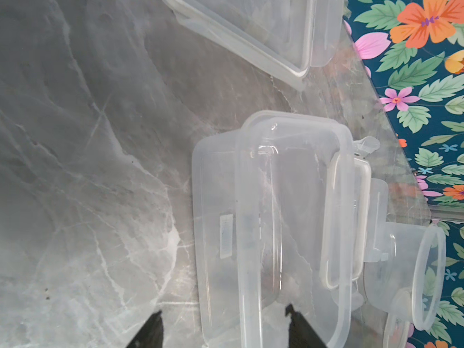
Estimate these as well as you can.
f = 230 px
Suppose you drive the end effector forward by 7 centimeters. Would you still come up short of the rectangular lunch box at [268, 217]? Answer yes or no.
yes
How much left-right adjustment before the fingers are lined up with the rectangular lunch box at [268, 217]? Use cm.
3.7 centimeters right
